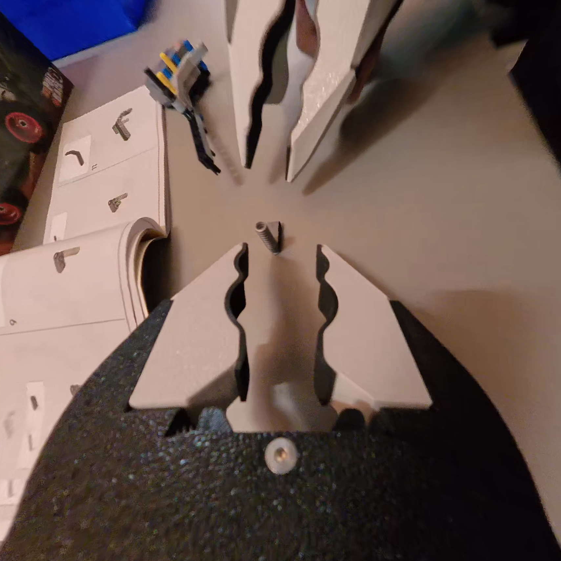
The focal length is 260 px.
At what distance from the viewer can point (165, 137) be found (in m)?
0.25

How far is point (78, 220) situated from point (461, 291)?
11.92 inches

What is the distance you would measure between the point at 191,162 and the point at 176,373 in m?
0.21

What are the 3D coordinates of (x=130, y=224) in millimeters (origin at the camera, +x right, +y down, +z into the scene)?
(-99, -38, 175)

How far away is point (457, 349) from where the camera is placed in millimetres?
136

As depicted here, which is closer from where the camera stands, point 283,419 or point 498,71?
point 283,419

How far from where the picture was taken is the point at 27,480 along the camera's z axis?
0.17 meters

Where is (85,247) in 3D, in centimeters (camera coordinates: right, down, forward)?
(-12.9, -2.2, 17.6)

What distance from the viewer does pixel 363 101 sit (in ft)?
0.65

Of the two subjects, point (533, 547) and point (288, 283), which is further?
point (288, 283)

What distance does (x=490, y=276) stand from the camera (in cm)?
14.2

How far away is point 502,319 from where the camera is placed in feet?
0.44

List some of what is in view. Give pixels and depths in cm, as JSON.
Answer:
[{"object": "open instruction booklet", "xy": [105, 178], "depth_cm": 24.8}, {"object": "dark set box", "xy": [0, 151], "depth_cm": 24.9}]

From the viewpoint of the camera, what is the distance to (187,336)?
0.266 ft

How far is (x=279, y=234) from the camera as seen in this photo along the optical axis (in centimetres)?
18.1

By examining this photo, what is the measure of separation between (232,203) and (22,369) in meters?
0.19

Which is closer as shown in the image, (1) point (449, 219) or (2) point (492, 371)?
(2) point (492, 371)

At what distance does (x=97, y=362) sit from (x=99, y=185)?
0.550ft
